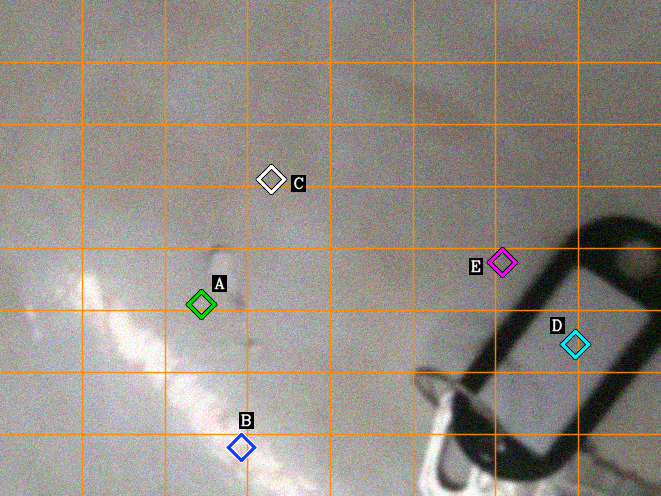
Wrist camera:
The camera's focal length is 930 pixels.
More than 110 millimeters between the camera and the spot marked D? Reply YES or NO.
YES
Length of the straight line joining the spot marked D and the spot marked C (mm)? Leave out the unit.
58
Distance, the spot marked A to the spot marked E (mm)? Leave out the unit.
55
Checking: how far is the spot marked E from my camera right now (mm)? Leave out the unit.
156
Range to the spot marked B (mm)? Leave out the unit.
172
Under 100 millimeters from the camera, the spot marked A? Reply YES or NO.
NO
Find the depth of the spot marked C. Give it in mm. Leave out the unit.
164
